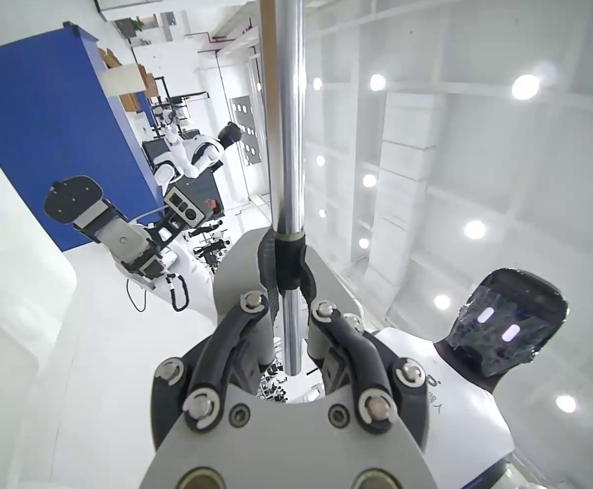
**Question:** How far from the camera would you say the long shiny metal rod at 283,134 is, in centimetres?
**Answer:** 9.2 cm

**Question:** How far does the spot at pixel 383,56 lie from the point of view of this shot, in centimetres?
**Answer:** 457.4 cm

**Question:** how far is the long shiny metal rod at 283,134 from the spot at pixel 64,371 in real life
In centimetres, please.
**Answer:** 173.0 cm

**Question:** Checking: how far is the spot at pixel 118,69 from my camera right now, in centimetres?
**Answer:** 66.3 cm

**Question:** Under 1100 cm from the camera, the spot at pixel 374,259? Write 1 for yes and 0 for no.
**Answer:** 1

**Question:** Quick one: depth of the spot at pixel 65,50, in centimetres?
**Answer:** 55.9 cm

